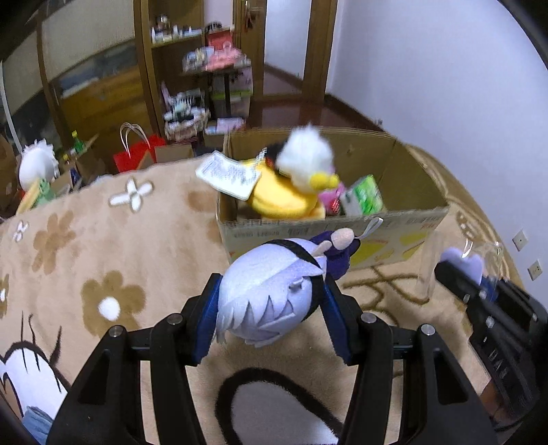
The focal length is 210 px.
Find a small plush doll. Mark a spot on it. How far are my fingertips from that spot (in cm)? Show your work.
Where the fingertips would meet: pixel (270, 279), depth: about 13.1 cm
Small plush doll: pixel (303, 158), depth: about 15.9 cm
Ahead = object depth - fingertip depth = 15.9 - 13.1 = 2.8 cm
Right of the fingertips: about 2.6 cm
Down from the fingertips: about -8.6 cm
Distance = sqrt(ahead^2 + right^2 + down^2) = sqrt(2.8^2 + 2.6^2 + (-8.6)^2) = 9.4 cm
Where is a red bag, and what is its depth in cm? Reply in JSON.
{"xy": [128, 160], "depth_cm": 65.1}
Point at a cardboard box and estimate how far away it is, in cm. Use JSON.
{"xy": [415, 204], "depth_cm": 23.3}
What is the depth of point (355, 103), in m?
1.529
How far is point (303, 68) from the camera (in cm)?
157.9
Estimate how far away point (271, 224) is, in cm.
15.0
